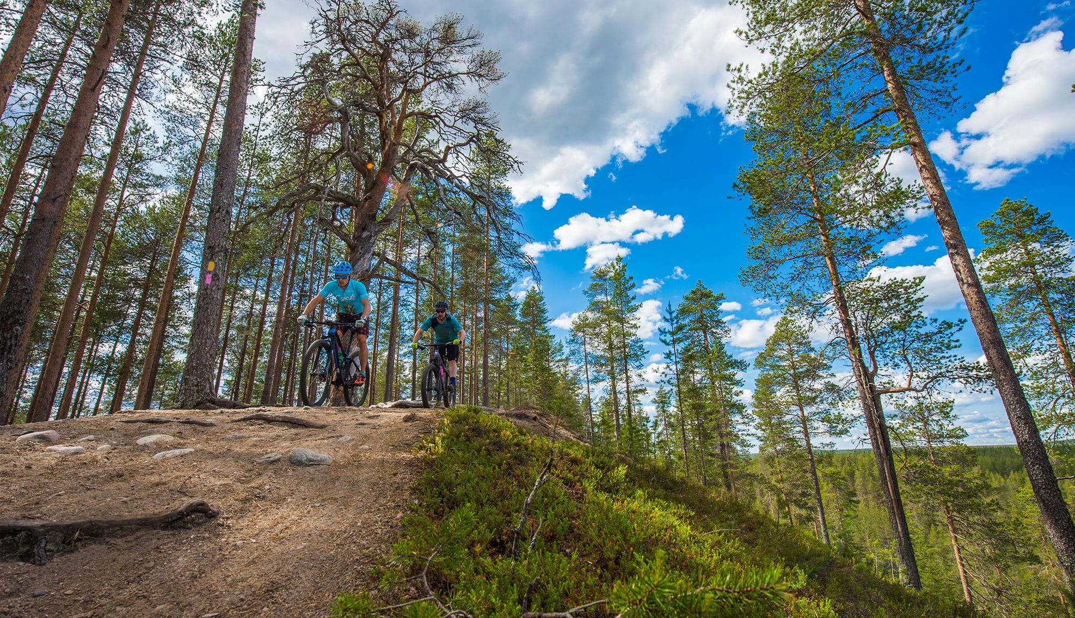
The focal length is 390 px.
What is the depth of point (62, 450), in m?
3.744
